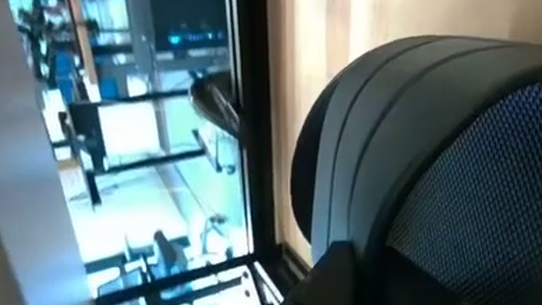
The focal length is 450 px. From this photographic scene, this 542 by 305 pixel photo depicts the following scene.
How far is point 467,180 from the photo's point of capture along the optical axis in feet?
0.428

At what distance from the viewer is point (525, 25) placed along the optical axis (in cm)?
12.8

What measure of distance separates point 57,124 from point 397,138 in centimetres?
335.8

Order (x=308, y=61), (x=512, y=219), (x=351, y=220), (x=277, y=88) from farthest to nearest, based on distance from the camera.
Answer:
1. (x=277, y=88)
2. (x=308, y=61)
3. (x=512, y=219)
4. (x=351, y=220)

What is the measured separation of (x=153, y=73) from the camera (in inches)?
121.04

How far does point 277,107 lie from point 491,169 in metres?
0.194

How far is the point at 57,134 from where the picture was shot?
3146 millimetres

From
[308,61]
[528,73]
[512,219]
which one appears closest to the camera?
[528,73]

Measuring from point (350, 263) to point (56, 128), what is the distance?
11.030ft

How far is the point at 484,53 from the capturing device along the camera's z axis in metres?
0.098

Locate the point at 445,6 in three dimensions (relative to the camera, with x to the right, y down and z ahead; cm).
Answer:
(6.2, -5.2, 15.7)

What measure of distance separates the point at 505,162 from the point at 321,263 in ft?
0.226

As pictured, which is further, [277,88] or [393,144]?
[277,88]

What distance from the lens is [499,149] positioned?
0.401ft

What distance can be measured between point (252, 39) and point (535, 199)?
8.59 inches

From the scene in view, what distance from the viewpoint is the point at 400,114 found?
9.5 cm

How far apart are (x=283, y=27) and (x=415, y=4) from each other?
119mm

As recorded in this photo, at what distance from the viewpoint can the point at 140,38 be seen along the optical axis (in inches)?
116.35

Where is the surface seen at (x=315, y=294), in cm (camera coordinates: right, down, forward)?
(0.8, 2.4, 7.4)

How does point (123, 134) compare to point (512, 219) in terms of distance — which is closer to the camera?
point (512, 219)

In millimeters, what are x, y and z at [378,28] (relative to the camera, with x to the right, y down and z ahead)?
(46, -53, 193)

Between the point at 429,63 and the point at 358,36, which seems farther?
the point at 358,36

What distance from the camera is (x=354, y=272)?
8.6 cm
